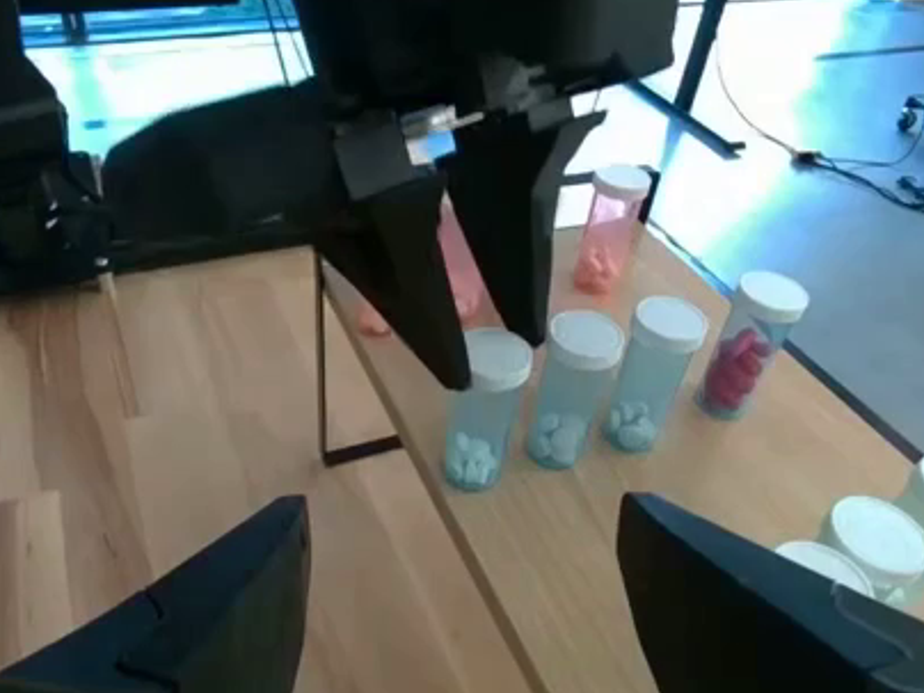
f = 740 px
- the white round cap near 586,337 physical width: 2.6 cm
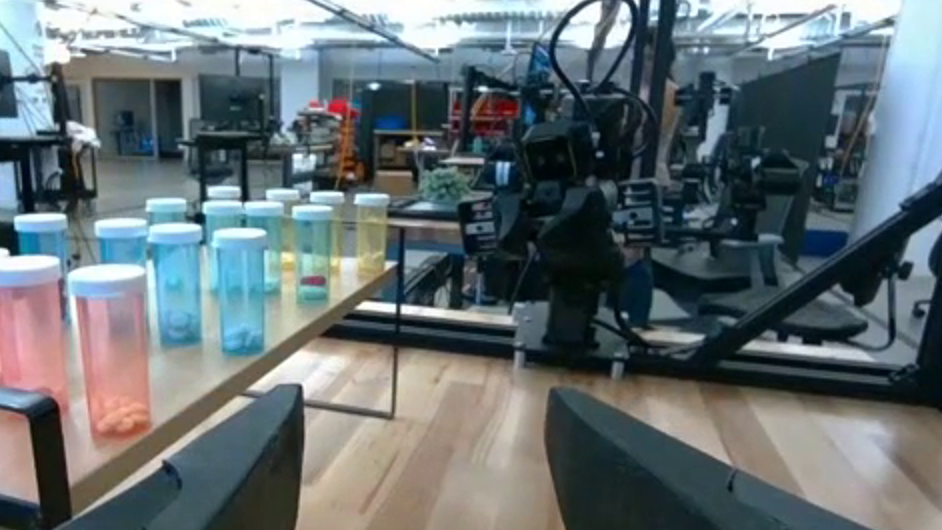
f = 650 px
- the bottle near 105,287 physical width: 2.4 cm
